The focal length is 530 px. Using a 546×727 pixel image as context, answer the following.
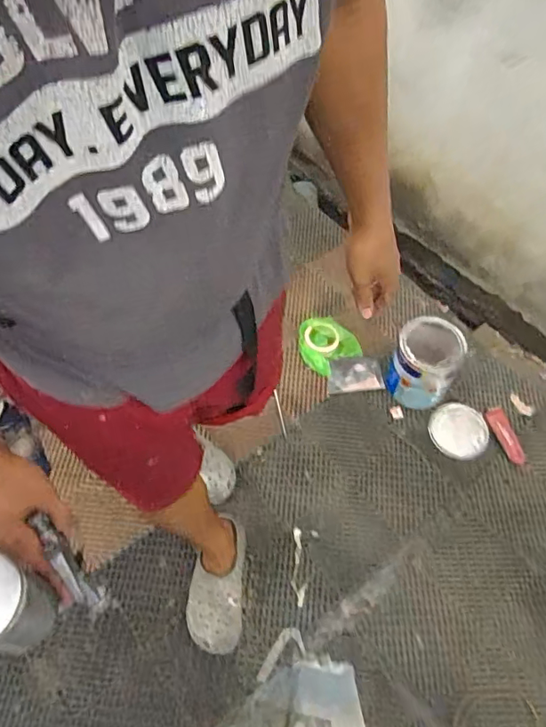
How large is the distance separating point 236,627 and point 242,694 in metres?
0.129

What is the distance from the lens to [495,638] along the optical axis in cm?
119.2

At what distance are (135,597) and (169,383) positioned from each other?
2.696ft

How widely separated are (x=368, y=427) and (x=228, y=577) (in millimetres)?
537

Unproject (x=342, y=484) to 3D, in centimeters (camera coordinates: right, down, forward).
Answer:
(17.9, 31.1, 136.0)

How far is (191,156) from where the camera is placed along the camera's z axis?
0.310 metres

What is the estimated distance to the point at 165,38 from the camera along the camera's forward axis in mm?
246

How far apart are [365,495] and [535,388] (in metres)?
0.662

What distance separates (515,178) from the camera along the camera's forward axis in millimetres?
1322

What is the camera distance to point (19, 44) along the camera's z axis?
21.9cm

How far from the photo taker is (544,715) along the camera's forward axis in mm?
1105

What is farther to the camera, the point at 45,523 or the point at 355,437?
the point at 355,437

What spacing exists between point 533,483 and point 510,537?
15.5 centimetres

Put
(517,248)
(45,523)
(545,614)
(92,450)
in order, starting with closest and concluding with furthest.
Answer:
(45,523) → (92,450) → (545,614) → (517,248)

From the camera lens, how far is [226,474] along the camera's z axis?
1317 millimetres

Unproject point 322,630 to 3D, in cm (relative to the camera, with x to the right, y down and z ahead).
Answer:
(10.8, 58.7, 116.6)

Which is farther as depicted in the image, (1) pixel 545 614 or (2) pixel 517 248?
(2) pixel 517 248

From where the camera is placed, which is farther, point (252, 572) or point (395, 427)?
point (395, 427)

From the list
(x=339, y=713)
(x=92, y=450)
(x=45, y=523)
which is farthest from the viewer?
(x=339, y=713)

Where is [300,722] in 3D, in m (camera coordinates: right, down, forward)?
(0.054, 0.717, 1.061)

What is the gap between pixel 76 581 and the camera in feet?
1.809

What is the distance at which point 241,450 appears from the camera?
4.601 ft

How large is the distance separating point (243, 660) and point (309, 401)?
0.654 meters
